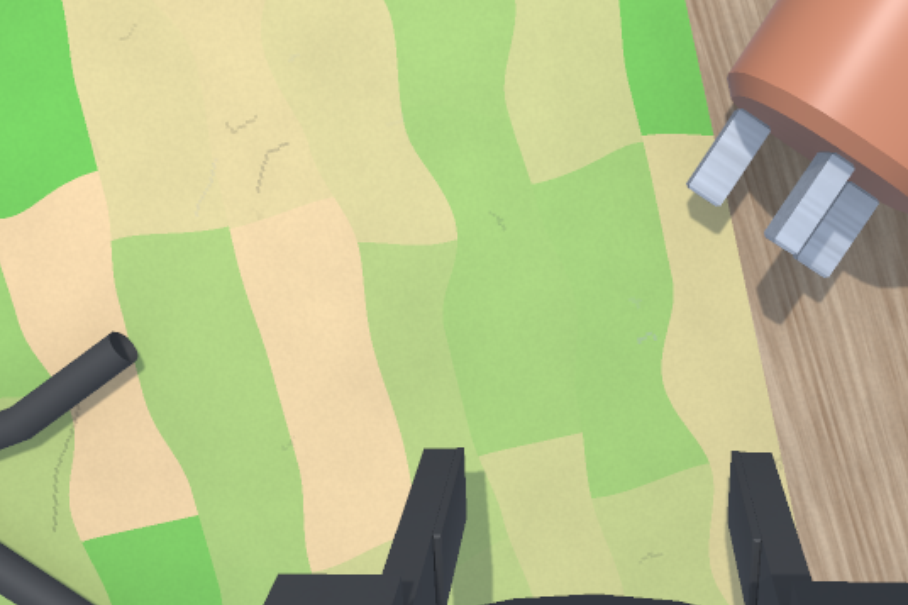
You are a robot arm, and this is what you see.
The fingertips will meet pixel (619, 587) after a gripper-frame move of 0.2 in right, 1.2 in down and 0.5 in forward.
